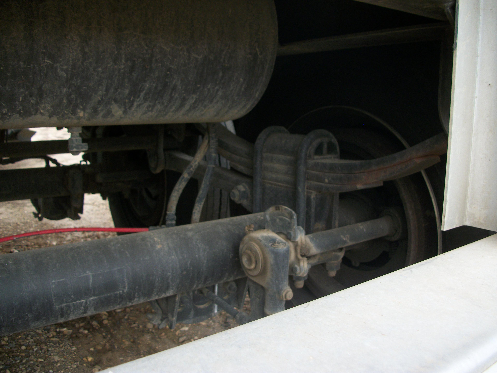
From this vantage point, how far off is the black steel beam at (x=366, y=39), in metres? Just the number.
1.621

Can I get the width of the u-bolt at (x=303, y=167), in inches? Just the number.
4.2

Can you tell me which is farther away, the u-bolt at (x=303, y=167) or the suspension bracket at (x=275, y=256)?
u-bolt

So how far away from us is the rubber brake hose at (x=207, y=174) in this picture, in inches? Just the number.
70.2

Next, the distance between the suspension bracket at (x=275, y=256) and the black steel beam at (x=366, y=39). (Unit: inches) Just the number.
23.4

